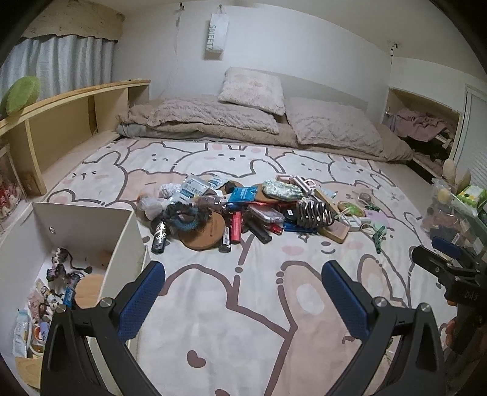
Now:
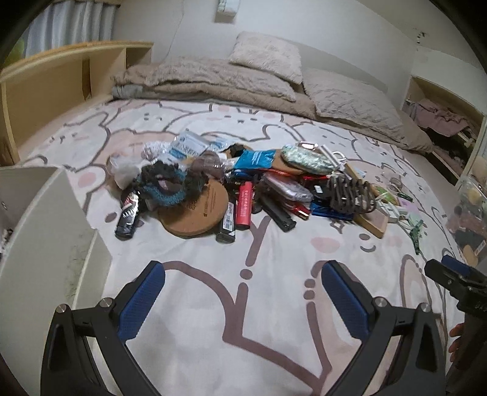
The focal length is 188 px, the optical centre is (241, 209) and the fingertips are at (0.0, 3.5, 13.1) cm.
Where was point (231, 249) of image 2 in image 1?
[229, 256]
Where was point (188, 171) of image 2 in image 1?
[198, 207]
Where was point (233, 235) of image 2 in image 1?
[229, 247]
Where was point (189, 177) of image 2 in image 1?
[200, 212]
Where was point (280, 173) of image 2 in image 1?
[260, 204]
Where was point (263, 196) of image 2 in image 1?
[249, 221]
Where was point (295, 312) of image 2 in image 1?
[270, 292]
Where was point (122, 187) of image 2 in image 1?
[151, 218]
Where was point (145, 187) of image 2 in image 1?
[171, 219]
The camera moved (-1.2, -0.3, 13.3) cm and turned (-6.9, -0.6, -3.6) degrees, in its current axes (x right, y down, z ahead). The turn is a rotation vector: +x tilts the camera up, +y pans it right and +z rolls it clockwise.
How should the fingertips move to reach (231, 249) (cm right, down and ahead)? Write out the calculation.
Match in image 1: (229, 256)
Lens distortion: small
With the camera's turn undone = (229, 256) rotated by (6.9, 0.6, 3.6) degrees = (229, 232)
Parallax in y = 232 - 249 = -17 px
Pixels from centre = 232 - 209 = 23 px
Depth = (focal length * move down - pixels from centre * move ahead) / parallax = (188 * (-0.3) - 23 * 13.3) / (-17) = (-56.4 - 305.9) / (-17) = -362.3 / (-17) = 21.3 cm
Right of the camera: about -1.1 cm
Down from the camera: about 4.7 cm
Offset = (right, down, depth) - fingertips = (-1.1, 4.7, 21.3) - (0.0, 3.5, 13.1) = (-1.1, 1.2, 8.2) cm
Would the fingertips close on that exact spot? no
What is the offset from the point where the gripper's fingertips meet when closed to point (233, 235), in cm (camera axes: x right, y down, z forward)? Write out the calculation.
Match in image 1: (229, 247)
Lens distortion: too large to triangulate
Depth: about 22.7 cm
Right of the camera = (x - centre x) * depth / focal length = (233 - 241) * 22.7 / 188 = -1.0 cm
Down from the camera = (y - centre y) * depth / focal length = (235 - 209) * 22.7 / 188 = 3.1 cm
Offset = (right, down, depth) - fingertips = (-1.0, 3.1, 22.7) - (0.0, 3.5, 13.1) = (-1.0, -0.4, 9.6) cm
Would the fingertips close on that exact spot? no
